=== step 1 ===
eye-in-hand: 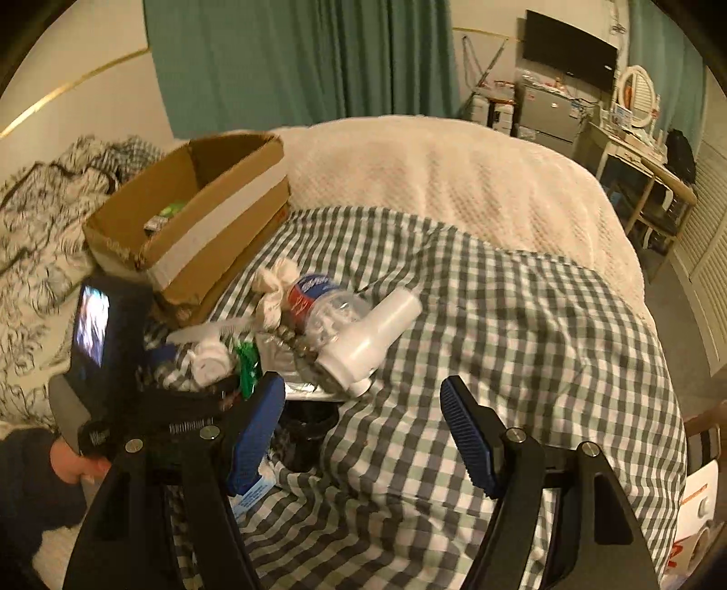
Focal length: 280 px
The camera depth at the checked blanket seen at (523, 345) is 20.7 cm.
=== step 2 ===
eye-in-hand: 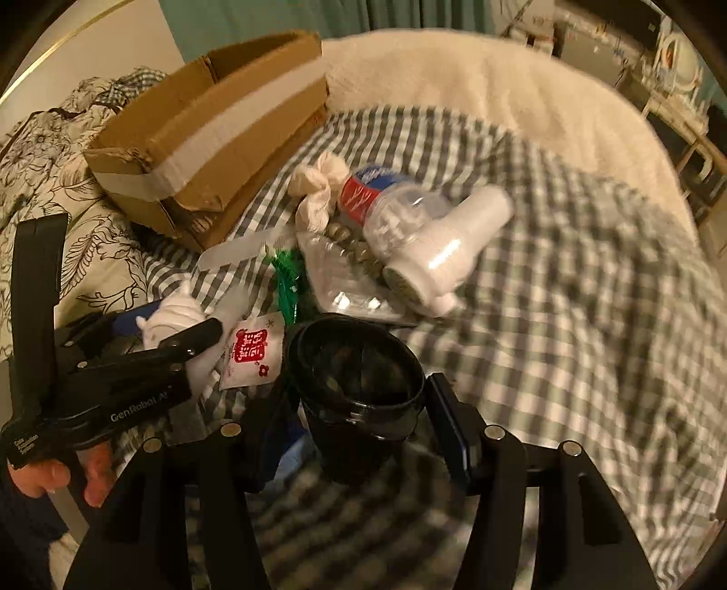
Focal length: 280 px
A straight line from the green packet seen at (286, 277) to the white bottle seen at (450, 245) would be 11.5 cm long.
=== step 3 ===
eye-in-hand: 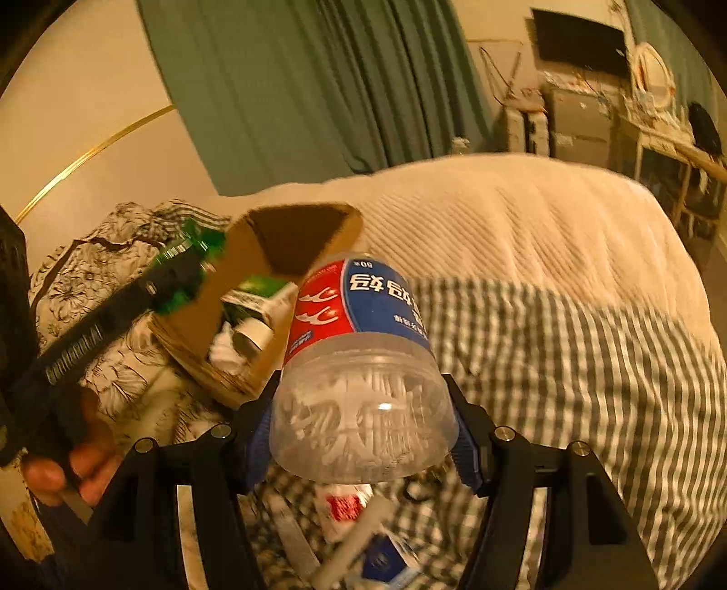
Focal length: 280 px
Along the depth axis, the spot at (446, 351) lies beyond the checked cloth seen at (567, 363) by 10.1 cm.
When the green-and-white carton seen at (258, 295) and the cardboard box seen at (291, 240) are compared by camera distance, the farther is the cardboard box.
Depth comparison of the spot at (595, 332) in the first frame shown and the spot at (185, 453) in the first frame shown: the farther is the spot at (595, 332) in the first frame shown.
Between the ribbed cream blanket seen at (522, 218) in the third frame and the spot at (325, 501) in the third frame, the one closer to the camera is the spot at (325, 501) in the third frame.
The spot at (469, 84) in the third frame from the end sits 149.2 cm from the camera.
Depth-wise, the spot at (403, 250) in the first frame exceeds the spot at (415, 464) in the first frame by 17.5 cm.
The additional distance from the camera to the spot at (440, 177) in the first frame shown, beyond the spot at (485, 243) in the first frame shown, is 9.7 cm.
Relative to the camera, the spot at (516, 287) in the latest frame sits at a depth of 32.5 cm.
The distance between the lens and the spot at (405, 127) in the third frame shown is 197.7 cm.
